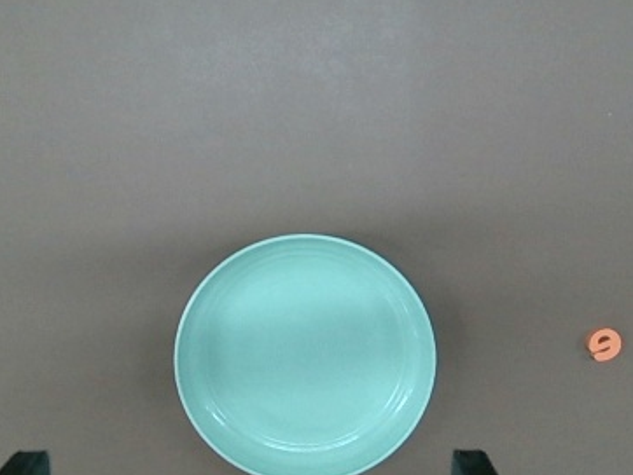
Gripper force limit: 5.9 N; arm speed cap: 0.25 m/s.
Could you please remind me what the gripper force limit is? 5.9 N
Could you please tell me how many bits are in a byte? Eight bits
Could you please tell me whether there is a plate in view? Yes, there is a plate in view.
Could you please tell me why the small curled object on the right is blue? The small curled object on the right is actually orange, not blue.
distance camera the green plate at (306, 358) I'd say 53.6 centimeters.
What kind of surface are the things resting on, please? A plain grey surface
